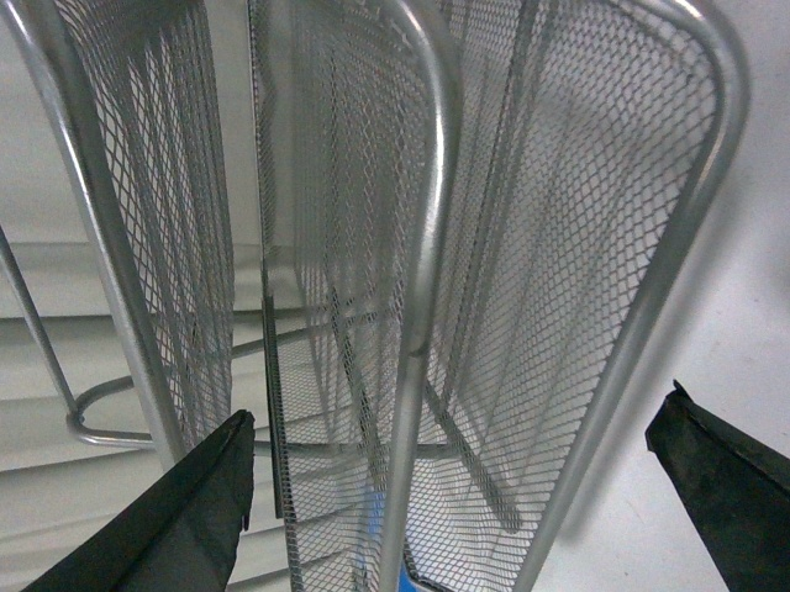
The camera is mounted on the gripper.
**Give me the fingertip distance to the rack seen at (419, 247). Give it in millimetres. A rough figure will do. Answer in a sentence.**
The distance from the fingertips to the rack seen at (419, 247) is 35 millimeters.

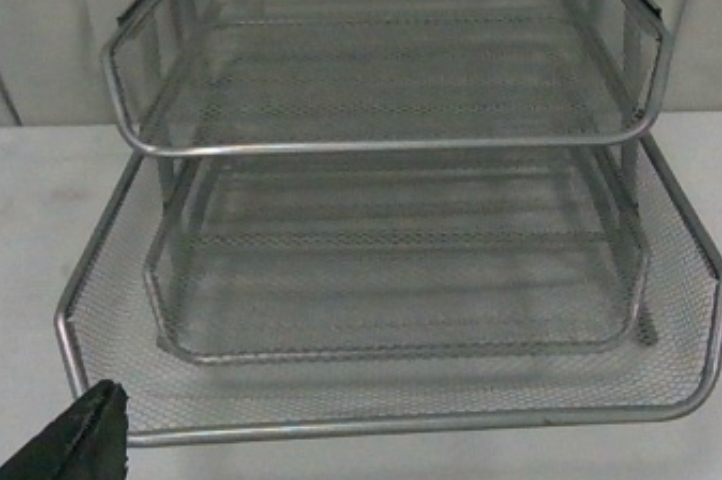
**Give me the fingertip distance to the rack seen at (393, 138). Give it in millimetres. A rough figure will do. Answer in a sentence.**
The distance from the fingertips to the rack seen at (393, 138) is 291 millimeters.

